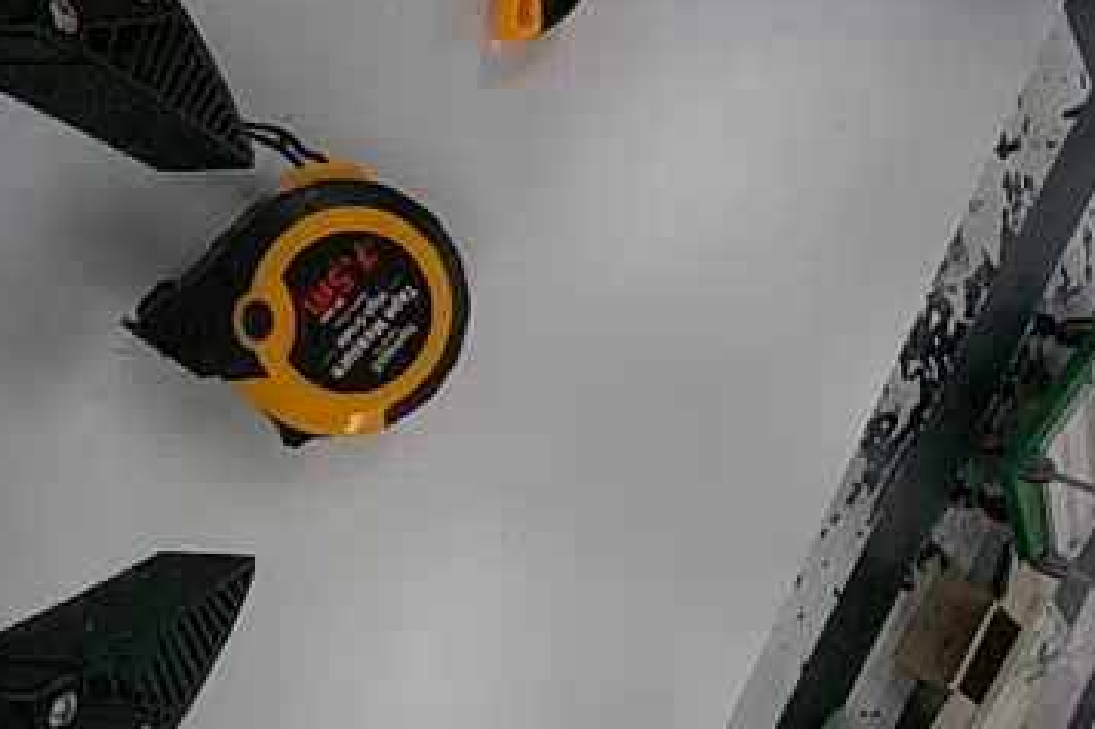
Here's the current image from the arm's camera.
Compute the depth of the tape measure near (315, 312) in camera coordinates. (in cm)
about 18.3 cm

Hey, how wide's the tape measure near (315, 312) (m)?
about 0.072 m

